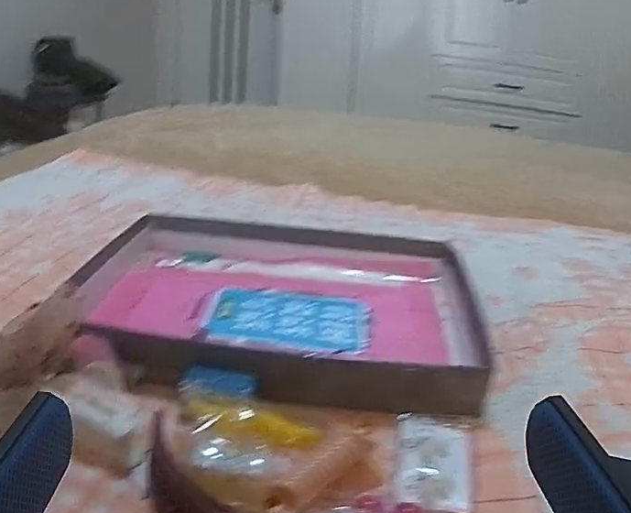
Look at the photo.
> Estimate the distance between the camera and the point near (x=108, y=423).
Around 26.6cm.
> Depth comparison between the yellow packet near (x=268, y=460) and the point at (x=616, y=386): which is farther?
The point at (x=616, y=386).
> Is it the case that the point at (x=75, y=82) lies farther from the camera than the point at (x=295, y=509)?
Yes.
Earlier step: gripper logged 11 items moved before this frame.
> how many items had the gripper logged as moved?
11 items
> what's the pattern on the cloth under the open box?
Patchy orange and white with thin lines
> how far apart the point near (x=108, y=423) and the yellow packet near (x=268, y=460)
Around 8.5cm.
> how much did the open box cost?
Can't tell from the photo
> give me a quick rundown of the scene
An open, shallow box with a pink interior and a light blue item inside sits on an orange and white cloth. Assorted small items, some in clear plastic, are piled in front of it between the gripper fingers. White cabinets with dark handles are in the background.
